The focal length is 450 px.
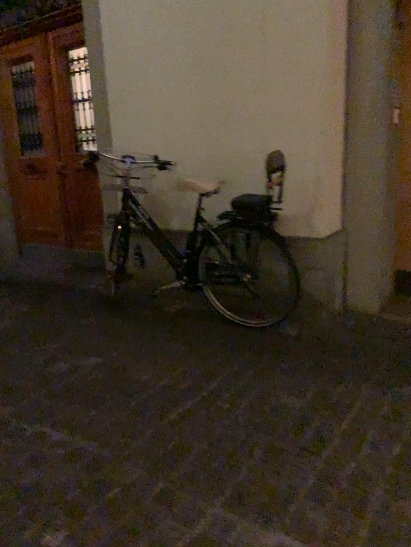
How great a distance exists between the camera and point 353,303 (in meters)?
3.00

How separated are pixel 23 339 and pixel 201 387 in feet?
4.18

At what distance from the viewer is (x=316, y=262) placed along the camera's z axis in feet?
9.49

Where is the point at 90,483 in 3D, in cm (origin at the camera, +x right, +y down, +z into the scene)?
(-41, 77, 162)

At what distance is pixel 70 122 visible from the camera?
13.4 feet

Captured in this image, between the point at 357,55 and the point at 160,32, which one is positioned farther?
the point at 160,32

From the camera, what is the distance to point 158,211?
3.34 m

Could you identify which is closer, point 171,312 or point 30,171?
point 171,312

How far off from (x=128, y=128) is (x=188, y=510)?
2639mm

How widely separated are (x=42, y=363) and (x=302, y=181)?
181 cm

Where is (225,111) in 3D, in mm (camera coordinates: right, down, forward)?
(127, -987, 2855)

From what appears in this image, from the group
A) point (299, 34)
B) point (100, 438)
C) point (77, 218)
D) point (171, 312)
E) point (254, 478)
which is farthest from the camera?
point (77, 218)

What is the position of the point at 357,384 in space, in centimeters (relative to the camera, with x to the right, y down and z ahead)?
(74, 57, 219)

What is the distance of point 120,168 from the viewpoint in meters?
3.45

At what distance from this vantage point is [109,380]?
7.62ft

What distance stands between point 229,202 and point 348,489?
1733 mm

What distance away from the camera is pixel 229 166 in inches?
116

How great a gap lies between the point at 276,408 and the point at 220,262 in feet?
4.20

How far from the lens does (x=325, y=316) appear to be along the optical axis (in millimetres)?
2941

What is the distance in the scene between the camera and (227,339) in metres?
2.76

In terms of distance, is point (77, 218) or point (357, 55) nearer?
point (357, 55)

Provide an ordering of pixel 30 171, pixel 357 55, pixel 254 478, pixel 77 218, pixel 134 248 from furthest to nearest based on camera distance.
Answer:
pixel 30 171, pixel 77 218, pixel 134 248, pixel 357 55, pixel 254 478

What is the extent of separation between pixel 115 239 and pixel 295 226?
1.54 m
